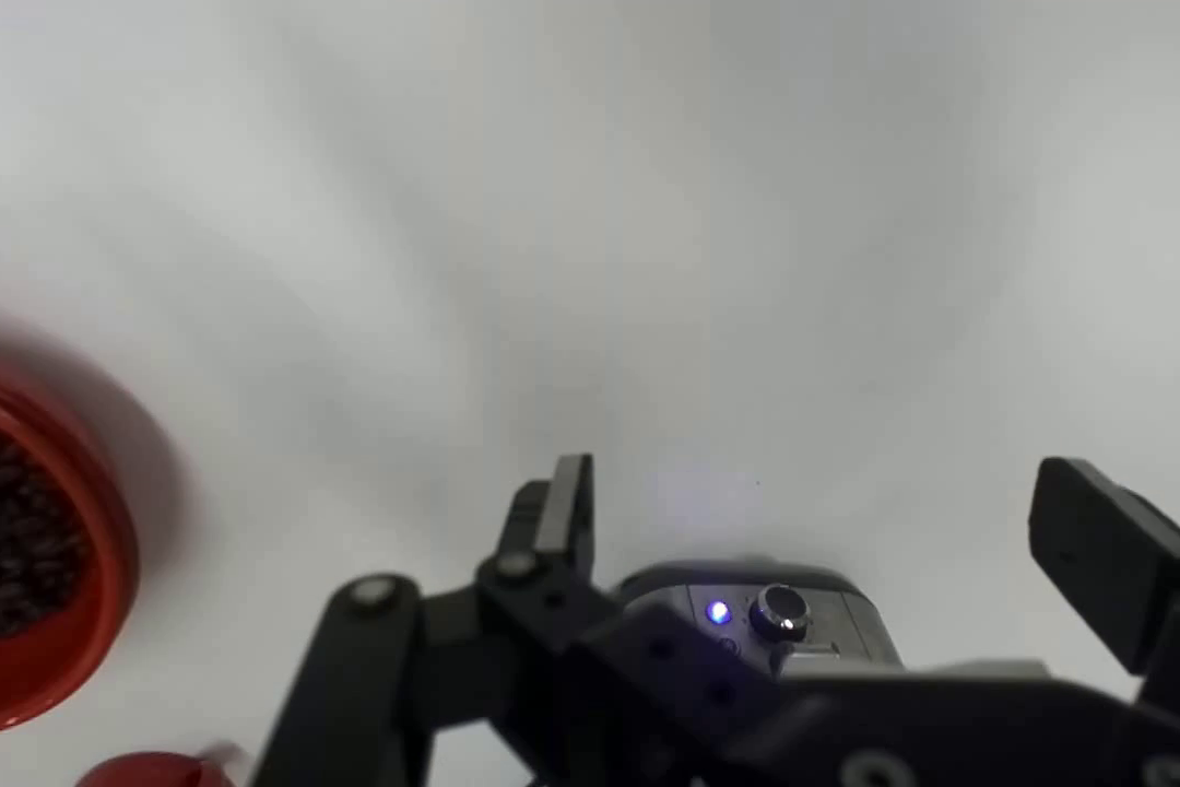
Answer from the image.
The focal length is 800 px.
Q: Estimate the round knob at x=781, y=608's real width, not how big it looks in the image.
A: The span of the round knob at x=781, y=608 from edge to edge is 0.027 m.
